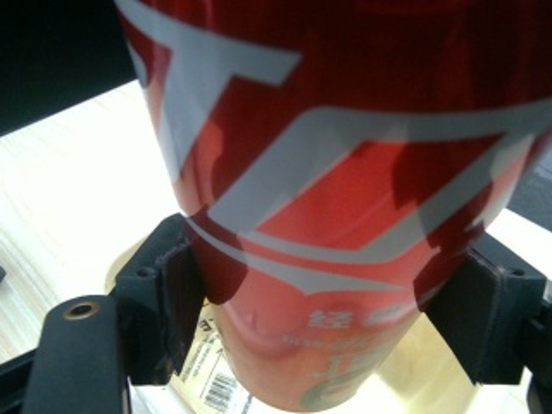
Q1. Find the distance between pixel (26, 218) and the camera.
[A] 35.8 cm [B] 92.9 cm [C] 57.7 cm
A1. [A] 35.8 cm

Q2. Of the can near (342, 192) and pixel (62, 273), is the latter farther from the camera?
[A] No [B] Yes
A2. [B] Yes

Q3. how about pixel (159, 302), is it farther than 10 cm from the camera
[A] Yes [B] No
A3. [B] No

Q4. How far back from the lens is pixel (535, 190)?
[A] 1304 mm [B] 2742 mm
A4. [A] 1304 mm

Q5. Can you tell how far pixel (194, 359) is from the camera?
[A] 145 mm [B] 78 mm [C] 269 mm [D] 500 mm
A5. [C] 269 mm

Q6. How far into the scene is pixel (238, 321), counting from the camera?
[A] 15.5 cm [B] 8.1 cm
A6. [B] 8.1 cm

